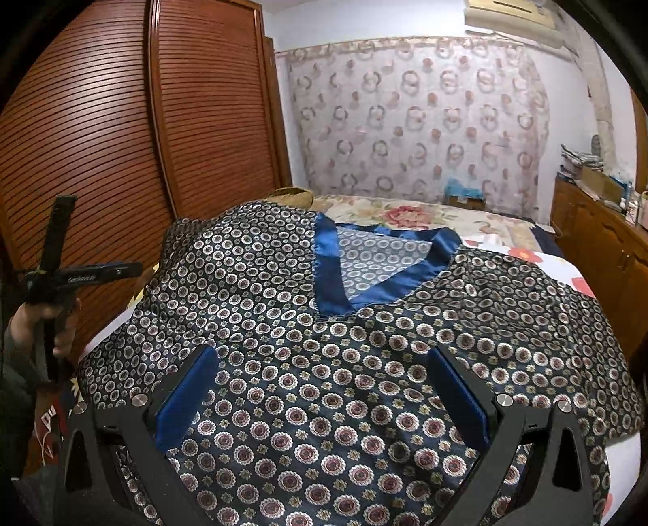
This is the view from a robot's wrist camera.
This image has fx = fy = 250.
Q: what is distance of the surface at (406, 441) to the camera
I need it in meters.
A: 0.141
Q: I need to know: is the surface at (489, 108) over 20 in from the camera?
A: Yes.
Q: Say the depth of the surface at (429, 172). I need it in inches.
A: 72.2
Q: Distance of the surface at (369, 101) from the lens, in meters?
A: 1.726
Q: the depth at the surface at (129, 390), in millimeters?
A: 197
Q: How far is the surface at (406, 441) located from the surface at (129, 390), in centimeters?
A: 27.1
